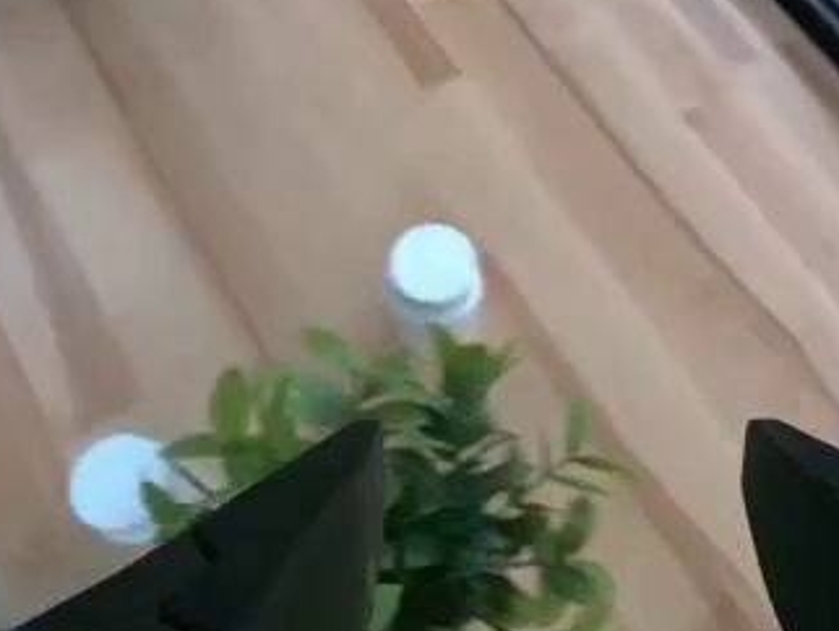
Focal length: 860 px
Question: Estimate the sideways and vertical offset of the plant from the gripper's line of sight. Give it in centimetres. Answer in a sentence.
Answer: Aiming the tool tip at the plant without moving forward requires 1.5 centimetres to the left and 11.6 centimetres down.

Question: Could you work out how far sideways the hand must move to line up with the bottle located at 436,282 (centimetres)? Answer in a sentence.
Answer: The lateral move that lines the hand up with the bottle located at 436,282 is 3.8 centimetres to the left.

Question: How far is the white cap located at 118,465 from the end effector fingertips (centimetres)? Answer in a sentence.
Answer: The gap from the gripper tips to the white cap located at 118,465 is around 25.6 centimetres.

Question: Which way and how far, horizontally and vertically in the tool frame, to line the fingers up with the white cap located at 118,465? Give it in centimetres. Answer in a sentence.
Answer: Aligning the claw with the white cap located at 118,465 in the gripper's frame takes 15.2 centimetres to the left and 10.2 centimetres down.

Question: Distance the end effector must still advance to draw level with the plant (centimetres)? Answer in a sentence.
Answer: Counting only the direction the gripper points, the plant is ahead of the jaw tips by 13.3 centimetres.

